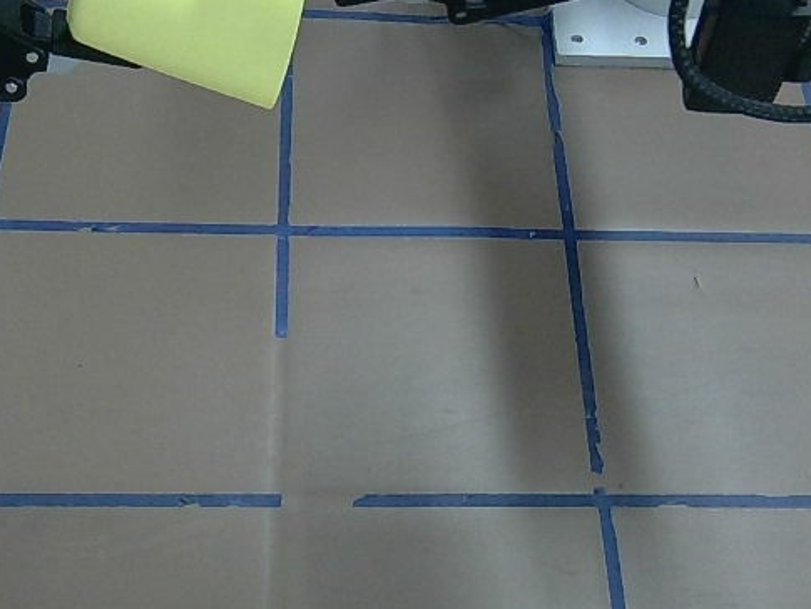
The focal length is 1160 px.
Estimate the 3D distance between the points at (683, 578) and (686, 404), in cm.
14.0
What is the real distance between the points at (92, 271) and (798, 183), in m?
0.613
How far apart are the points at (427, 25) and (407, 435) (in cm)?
42.1
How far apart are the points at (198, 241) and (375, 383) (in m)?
0.192
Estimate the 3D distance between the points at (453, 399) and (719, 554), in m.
0.225
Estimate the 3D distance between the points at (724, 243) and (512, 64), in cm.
25.6
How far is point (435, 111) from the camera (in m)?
1.041
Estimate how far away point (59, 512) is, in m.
0.838
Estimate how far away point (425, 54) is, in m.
1.074
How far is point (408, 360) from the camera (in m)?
0.915
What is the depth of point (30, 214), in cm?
96.8
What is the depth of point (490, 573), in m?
0.831
